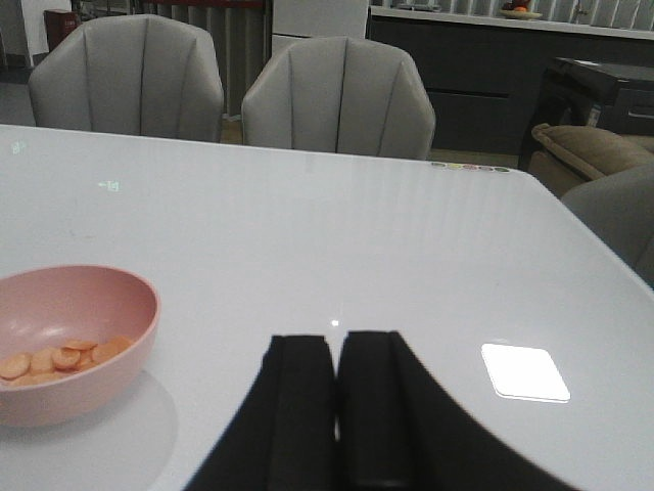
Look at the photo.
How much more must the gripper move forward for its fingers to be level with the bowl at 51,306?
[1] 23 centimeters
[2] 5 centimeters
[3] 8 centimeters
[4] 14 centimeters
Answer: [1]
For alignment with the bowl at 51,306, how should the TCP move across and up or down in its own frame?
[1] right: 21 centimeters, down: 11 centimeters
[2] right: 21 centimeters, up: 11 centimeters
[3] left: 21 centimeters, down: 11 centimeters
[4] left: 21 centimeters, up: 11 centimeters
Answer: [3]
